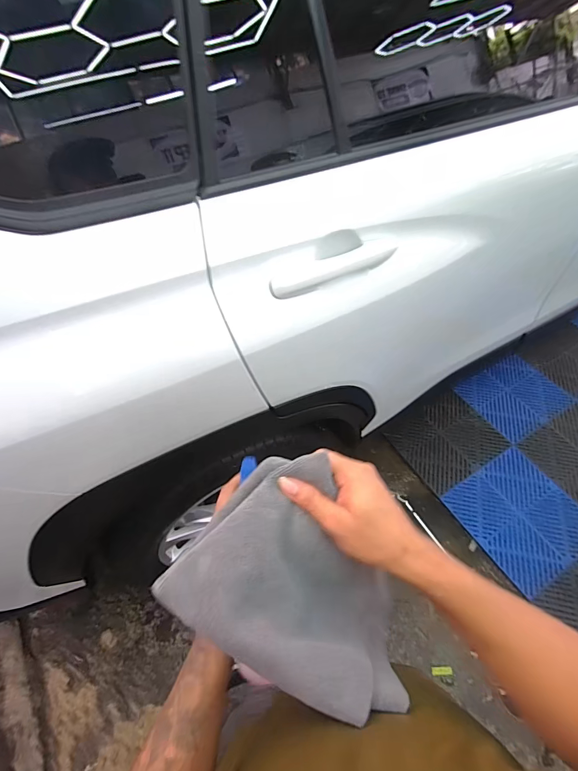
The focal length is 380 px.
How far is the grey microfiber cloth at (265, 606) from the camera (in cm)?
32.6
